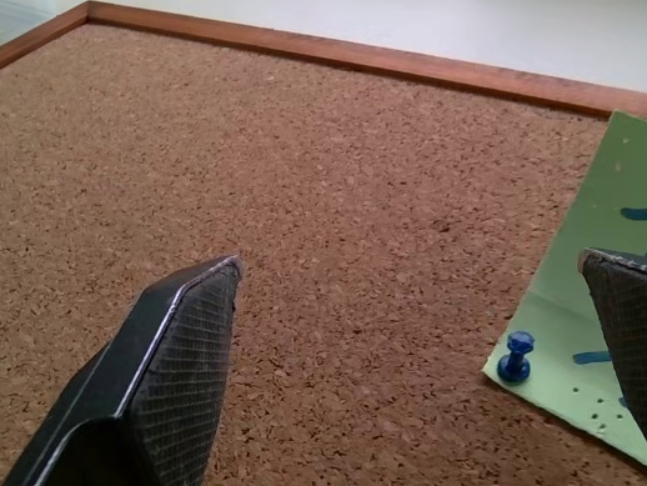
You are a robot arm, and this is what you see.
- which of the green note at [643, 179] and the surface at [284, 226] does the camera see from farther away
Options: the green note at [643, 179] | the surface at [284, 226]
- the surface at [284, 226]
